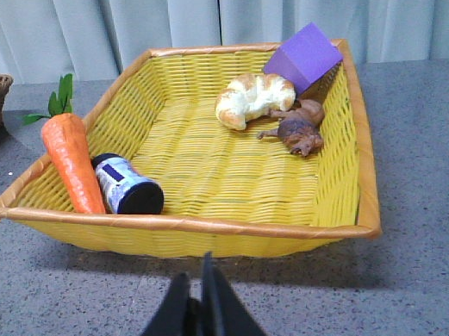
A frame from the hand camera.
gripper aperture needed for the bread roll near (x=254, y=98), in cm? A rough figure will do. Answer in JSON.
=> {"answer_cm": 6}
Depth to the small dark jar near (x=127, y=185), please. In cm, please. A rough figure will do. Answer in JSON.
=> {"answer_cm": 36}
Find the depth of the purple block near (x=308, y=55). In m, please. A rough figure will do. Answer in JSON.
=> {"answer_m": 0.50}
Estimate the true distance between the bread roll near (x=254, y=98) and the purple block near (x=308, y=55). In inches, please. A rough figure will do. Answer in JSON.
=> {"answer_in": 3}
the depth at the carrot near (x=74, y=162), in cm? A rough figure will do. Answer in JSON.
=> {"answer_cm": 38}
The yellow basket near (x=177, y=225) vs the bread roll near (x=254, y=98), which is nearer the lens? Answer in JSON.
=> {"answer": "yellow basket"}
